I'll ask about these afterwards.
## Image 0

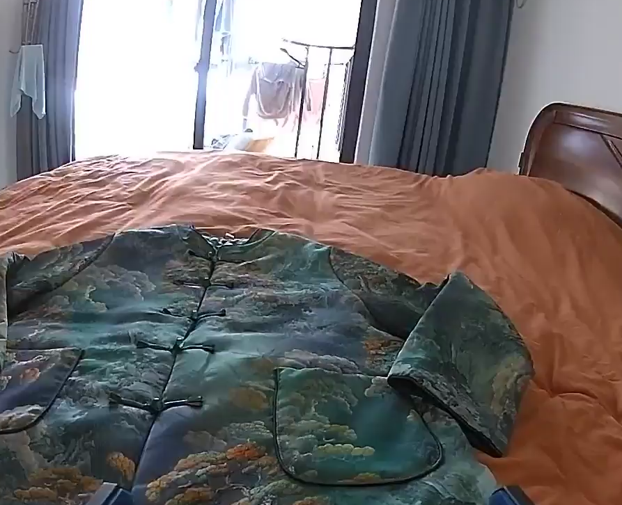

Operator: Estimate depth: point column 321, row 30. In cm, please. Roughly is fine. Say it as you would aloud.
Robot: two hundred seventy-seven centimetres
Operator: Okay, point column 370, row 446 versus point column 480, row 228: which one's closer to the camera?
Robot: point column 370, row 446
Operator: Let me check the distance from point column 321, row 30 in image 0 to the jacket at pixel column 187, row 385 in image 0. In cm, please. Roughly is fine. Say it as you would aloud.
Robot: two hundred ninety-six centimetres
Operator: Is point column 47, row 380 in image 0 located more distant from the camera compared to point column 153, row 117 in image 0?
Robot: no
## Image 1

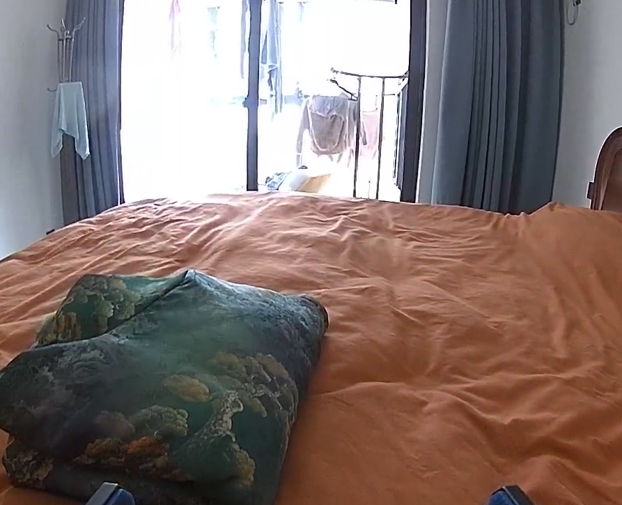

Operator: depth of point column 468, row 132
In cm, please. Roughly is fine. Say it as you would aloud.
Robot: two hundred thirty-one centimetres
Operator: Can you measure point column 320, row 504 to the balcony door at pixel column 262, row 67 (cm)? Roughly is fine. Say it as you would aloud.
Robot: two hundred seventy-two centimetres
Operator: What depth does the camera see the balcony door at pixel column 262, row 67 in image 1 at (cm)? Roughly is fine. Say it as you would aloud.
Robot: two hundred sixty centimetres
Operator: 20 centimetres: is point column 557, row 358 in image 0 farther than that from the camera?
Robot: yes
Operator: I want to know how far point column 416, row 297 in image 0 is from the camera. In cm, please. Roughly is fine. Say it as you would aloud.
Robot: sixty-four centimetres
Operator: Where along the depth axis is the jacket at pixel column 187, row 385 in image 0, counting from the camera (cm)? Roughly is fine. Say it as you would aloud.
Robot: thirty-nine centimetres
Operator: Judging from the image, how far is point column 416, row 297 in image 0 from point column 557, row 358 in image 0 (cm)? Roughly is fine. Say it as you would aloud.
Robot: twenty-five centimetres
